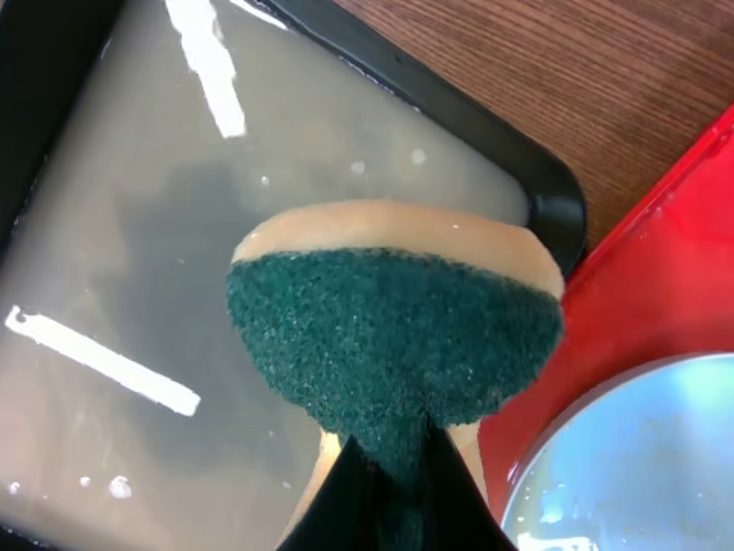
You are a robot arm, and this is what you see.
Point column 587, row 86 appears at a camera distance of 0.187 m.
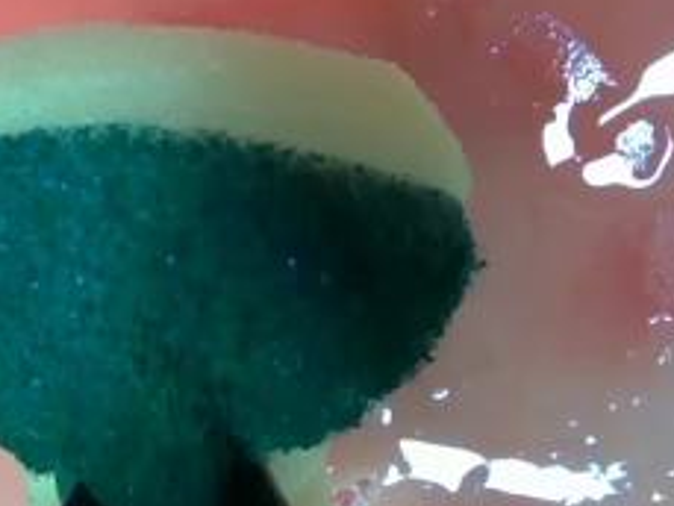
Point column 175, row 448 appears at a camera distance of 0.082 m.
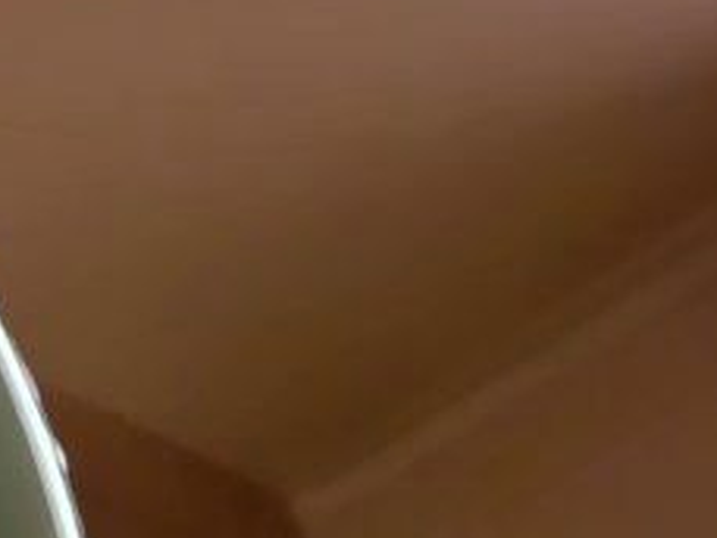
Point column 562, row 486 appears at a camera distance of 0.825 m.
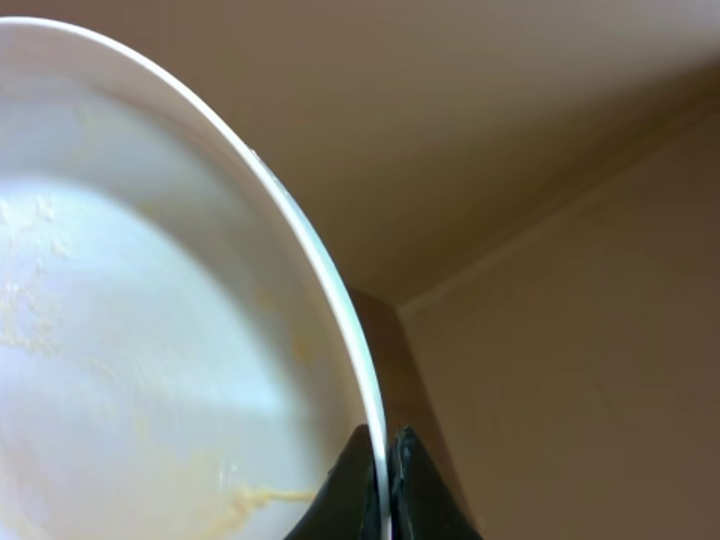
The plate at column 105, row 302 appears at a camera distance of 0.130 m.
